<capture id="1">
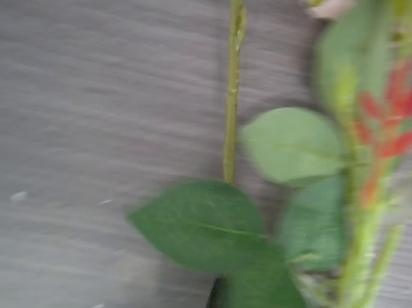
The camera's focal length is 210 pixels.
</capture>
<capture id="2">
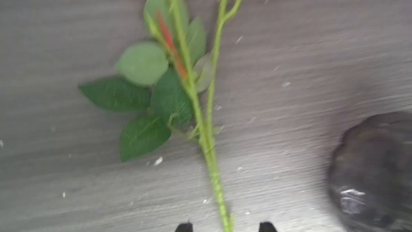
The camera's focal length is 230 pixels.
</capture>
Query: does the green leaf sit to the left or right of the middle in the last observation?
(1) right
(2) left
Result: 2
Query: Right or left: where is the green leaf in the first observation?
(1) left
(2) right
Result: 2
